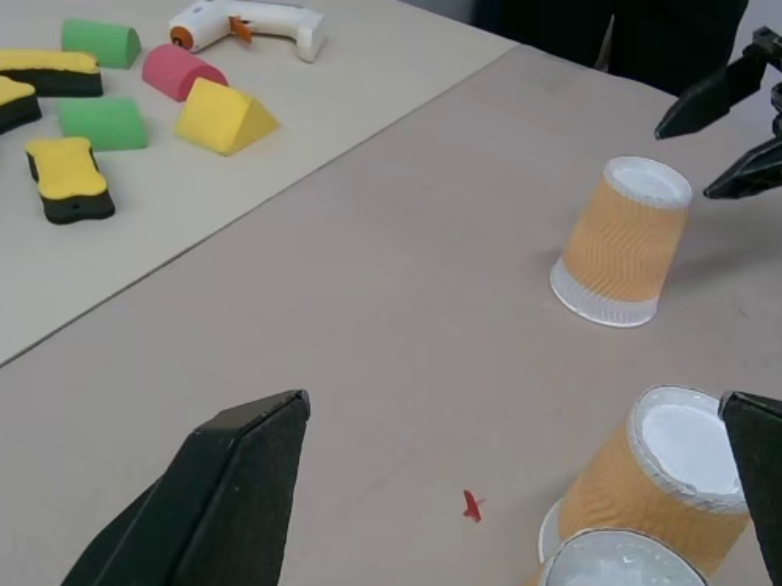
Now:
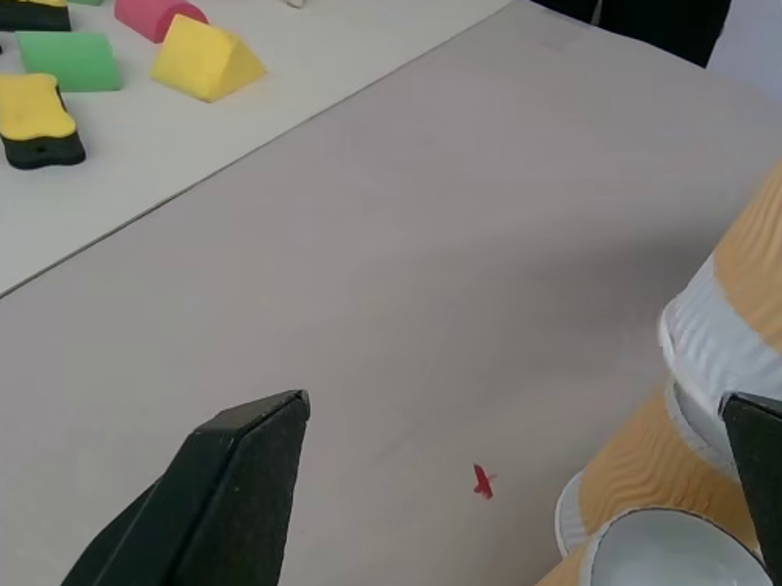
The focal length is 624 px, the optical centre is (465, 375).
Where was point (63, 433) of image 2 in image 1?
[93, 464]
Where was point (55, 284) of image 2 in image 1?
[87, 329]
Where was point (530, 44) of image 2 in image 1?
[529, 89]
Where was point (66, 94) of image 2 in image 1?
[98, 154]
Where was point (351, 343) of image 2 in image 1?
[353, 380]
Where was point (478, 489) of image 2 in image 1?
[467, 513]
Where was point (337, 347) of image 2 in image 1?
[340, 383]
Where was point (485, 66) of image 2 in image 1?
[485, 112]
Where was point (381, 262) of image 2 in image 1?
[382, 303]
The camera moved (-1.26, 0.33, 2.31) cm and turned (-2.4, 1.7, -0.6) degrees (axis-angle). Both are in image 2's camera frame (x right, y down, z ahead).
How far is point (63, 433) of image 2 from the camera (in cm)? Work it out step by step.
Match in image 1: (93, 464)
Lens distortion: small
Without the rotation = (93, 464) rotated by (2.4, -1.7, 0.6) degrees = (69, 435)
Parallax in x = 69 - 63 = 6 px, too small to triangulate
Estimated depth ≈ 22.1 cm
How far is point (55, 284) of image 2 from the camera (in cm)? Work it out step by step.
Match in image 1: (87, 329)
Lens distortion: too large to triangulate
Estimated depth ≈ 26.8 cm
